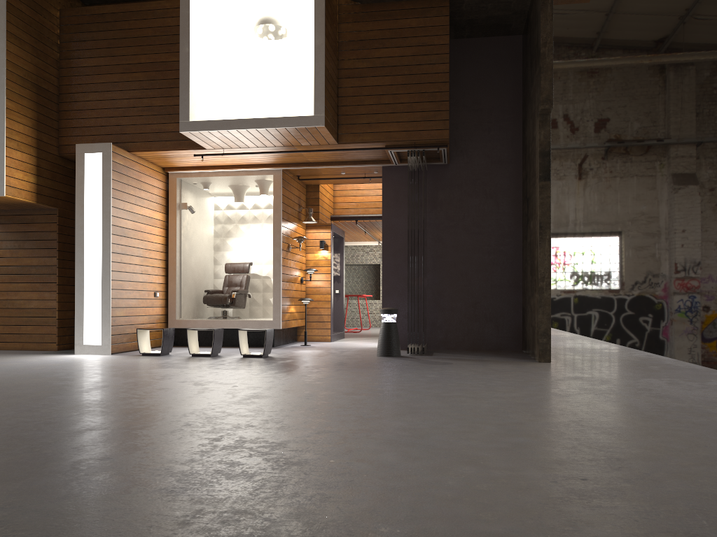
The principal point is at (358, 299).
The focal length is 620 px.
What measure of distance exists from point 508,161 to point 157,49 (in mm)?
5709

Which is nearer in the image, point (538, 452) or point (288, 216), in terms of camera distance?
point (538, 452)

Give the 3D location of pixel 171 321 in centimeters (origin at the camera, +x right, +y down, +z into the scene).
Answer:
(-323, 39, 1070)

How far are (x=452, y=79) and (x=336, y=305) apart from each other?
5.30 m

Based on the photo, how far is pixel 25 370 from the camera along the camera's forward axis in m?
6.85

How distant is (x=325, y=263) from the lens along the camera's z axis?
39.5ft

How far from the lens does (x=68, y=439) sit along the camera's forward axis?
3420mm

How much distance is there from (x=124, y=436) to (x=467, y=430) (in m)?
1.97

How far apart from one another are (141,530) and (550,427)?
255 cm

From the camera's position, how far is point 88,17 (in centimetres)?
960

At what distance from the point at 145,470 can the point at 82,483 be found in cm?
28

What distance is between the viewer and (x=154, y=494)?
2437 mm

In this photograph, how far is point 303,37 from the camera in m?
9.87

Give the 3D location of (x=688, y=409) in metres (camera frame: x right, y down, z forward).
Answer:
(2.36, 0.79, 4.44)

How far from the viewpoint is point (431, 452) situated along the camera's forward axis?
123 inches

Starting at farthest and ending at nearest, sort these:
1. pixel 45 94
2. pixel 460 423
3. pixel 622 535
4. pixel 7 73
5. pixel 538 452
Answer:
1. pixel 45 94
2. pixel 7 73
3. pixel 460 423
4. pixel 538 452
5. pixel 622 535

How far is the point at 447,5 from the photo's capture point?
8752 millimetres

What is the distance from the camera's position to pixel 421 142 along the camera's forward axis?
8.86 m

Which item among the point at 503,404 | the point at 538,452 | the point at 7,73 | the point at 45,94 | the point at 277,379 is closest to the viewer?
the point at 538,452

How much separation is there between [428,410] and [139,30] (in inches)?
316

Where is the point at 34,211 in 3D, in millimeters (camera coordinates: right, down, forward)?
(-5077, -1381, 9723)

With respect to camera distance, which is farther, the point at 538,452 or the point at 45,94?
the point at 45,94

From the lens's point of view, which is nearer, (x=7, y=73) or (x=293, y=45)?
(x=7, y=73)
